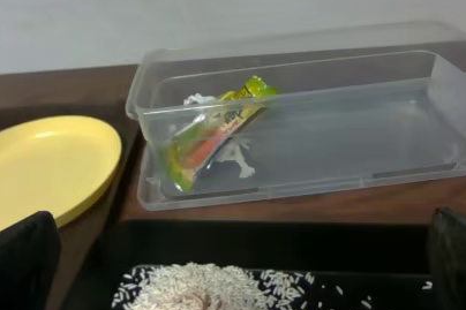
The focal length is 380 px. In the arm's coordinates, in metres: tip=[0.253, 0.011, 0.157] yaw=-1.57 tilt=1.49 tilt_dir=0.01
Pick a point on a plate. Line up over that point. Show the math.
Plate: pixel (39, 166)
Going straight down, the gripper lands: below the picture
Gap right in the picture ≈ -0.228 m
Gap up in the picture ≈ 0.250 m
Picture right, in the arm's axes = (cos(yaw), sin(yaw)) = (cos(-1.57), sin(-1.57)) = (0.001, -1.000)
Picture up, in the arm's axes = (-sin(yaw), cos(yaw)) = (1.000, 0.001)
Move = gap right · picture right + gap up · picture up = -0.228 · (0.001, -1.000) + 0.250 · (1.000, 0.001) = (0.250, 0.228) m
New position = tip + move = (0.253, 0.011) + (0.250, 0.228) = (0.503, 0.239) m
Distance to move = √(0.250² + 0.228²) = 0.338 m
Lined up already (within 0.02 m)? 0.338 ≥ 0.02, so no
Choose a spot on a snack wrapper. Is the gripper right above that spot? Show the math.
Snack wrapper: pixel (198, 141)
Going straight down, the gripper lands: below the picture
Gap right in the picture ≈ -0.045 m
Gap up in the picture ≈ 0.211 m
Picture right, in the arm's axes = (cos(yaw), sin(yaw)) = (cos(-1.57), sin(-1.57)) = (0.001, -1.000)
Picture up, in the arm's axes = (-sin(yaw), cos(yaw)) = (1.000, 0.001)
Move = gap right · picture right + gap up · picture up = -0.045 · (0.001, -1.000) + 0.211 · (1.000, 0.001) = (0.211, 0.045) m
New position = tip + move = (0.253, 0.011) + (0.211, 0.045) = (0.464, 0.056) m
Distance to move = √(0.211² + 0.045²) = 0.216 m
Lined up (within 0.02 m)? 0.216 ≥ 0.02, so no
